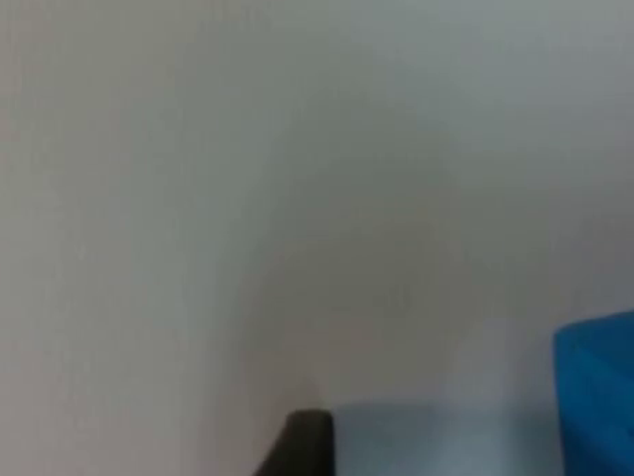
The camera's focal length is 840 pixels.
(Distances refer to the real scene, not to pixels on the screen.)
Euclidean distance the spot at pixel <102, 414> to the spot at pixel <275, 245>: 32mm
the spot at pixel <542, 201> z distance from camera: 121mm
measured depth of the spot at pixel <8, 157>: 106mm
